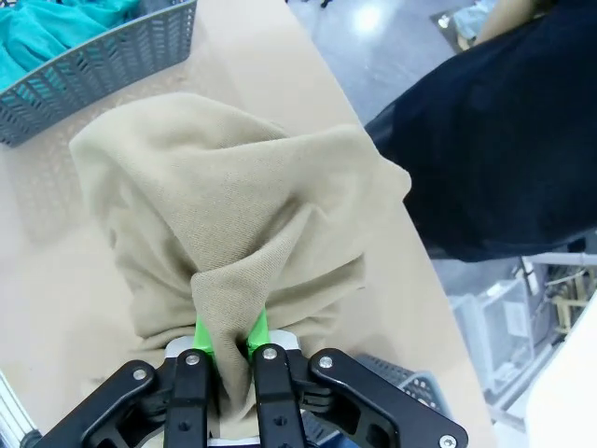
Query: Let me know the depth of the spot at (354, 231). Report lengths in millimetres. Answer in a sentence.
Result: Along the camera's viewing axis, the spot at (354, 231) is 145 mm out.
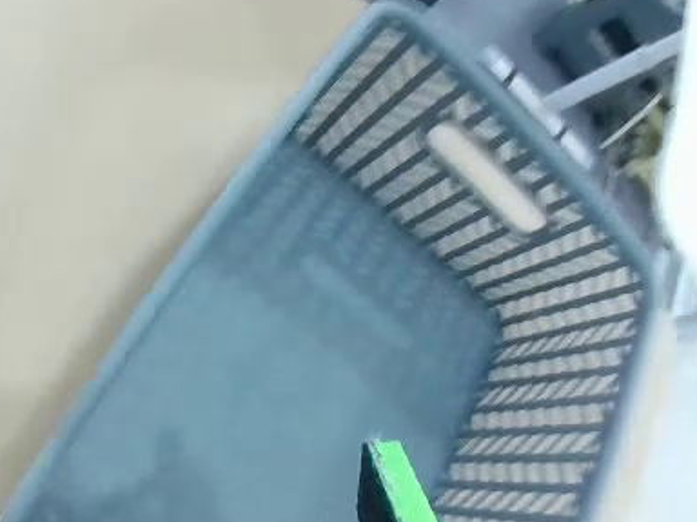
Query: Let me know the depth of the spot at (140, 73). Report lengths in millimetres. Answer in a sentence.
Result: Along the camera's viewing axis, the spot at (140, 73) is 349 mm out.
